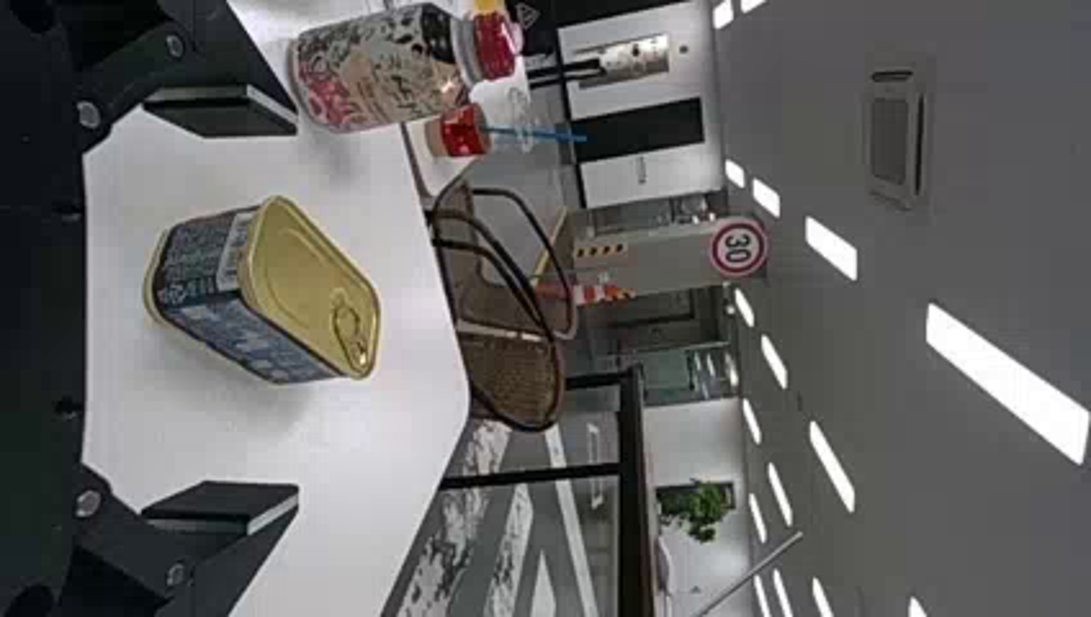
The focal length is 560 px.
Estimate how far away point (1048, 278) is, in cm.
236.0
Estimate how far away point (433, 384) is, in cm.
49.5
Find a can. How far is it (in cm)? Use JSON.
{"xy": [256, 286], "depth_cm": 21.5}
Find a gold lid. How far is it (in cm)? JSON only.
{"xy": [304, 286], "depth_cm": 24.7}
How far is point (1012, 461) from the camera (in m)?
2.760
